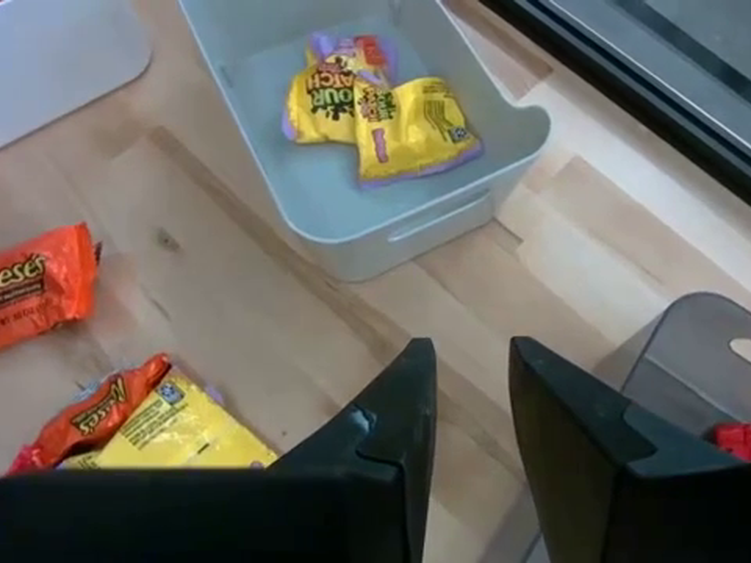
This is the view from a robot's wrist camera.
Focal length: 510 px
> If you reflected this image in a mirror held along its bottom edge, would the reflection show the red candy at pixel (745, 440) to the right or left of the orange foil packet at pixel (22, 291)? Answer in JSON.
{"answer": "right"}
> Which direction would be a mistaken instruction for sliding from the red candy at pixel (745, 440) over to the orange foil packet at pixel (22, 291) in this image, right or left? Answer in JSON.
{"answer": "right"}
